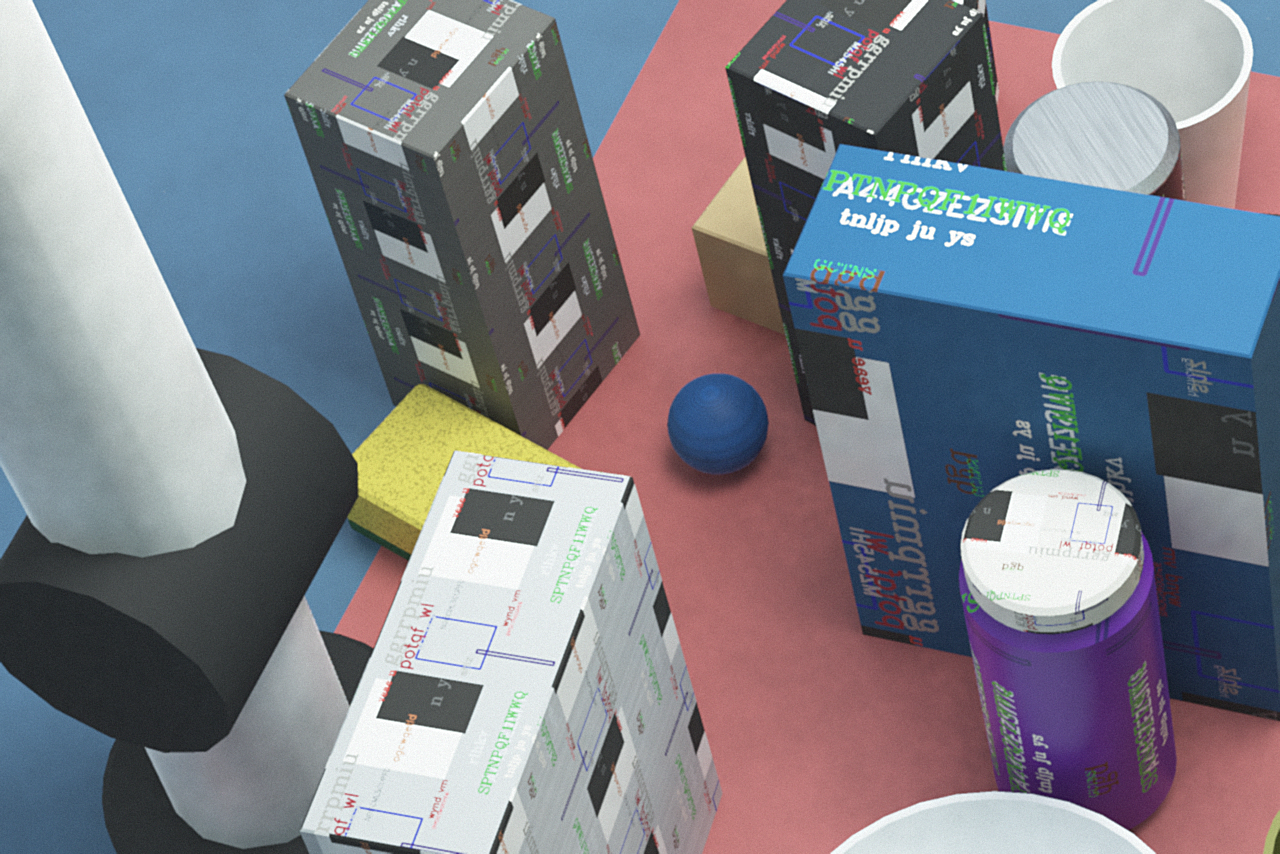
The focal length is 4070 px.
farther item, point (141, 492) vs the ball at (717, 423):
The ball at (717, 423).
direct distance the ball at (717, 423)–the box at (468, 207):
14 cm.
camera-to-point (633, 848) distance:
142 cm.
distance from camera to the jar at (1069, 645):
138 cm.
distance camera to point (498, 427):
160 cm.
